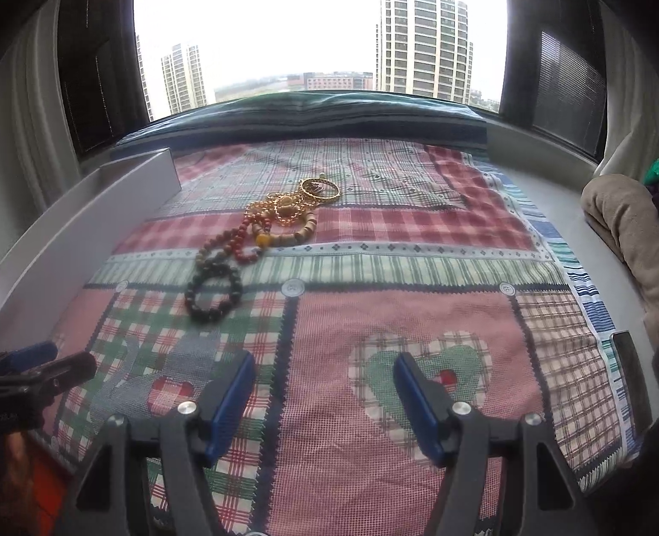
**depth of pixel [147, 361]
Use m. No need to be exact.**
around 0.20 m

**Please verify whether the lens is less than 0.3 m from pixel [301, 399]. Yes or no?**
yes

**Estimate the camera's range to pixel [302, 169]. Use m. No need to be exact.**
around 0.48 m

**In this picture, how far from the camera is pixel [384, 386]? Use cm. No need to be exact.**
around 18 cm

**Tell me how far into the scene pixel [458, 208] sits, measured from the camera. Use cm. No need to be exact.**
around 37 cm

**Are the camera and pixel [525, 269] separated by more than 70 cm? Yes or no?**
no

